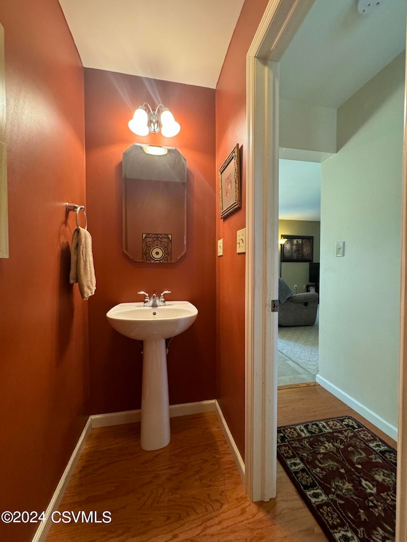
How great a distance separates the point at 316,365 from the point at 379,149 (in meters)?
2.13

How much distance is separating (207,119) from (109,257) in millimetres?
1262

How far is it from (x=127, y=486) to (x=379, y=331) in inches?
71.9

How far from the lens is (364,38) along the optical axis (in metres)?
1.25

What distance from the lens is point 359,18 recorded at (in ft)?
3.76

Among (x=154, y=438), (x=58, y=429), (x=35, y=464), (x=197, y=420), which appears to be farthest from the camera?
(x=197, y=420)

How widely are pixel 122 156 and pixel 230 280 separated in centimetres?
115

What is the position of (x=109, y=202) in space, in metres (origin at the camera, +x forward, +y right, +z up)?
(1.52, -0.66, 0.48)

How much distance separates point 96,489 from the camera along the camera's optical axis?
3.56 feet

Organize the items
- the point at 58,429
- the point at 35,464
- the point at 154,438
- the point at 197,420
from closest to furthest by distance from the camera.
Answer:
the point at 35,464 < the point at 58,429 < the point at 154,438 < the point at 197,420

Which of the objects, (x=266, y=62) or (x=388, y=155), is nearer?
(x=266, y=62)

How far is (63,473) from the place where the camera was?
1.07 m

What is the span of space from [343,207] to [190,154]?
134 centimetres

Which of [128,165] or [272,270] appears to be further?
[128,165]

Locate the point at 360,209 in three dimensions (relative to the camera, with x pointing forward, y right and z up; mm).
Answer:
(1674, 1217, 479)

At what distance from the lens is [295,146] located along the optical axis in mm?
1824

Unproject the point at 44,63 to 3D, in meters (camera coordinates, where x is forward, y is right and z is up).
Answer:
(0.95, -0.70, 0.92)

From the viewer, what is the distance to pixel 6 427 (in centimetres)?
69

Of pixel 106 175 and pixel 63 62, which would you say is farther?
pixel 106 175

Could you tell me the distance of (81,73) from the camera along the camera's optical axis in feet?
4.64

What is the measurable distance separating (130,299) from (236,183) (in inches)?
41.5

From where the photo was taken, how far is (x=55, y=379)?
1.01 meters

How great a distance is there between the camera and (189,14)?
1158 millimetres
